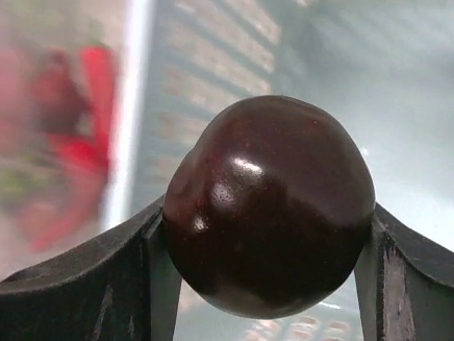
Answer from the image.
Q: Ignore everything else; how wide is the dark red round toy fruit at pixel (270, 206)? Reply in plain English.
A: In reality, the dark red round toy fruit at pixel (270, 206) is 2.2 inches wide.
Q: So how far away from us is the dark red round toy fruit at pixel (270, 206) in this picture? Reply in plain English.
A: The depth at the dark red round toy fruit at pixel (270, 206) is 3.9 inches.
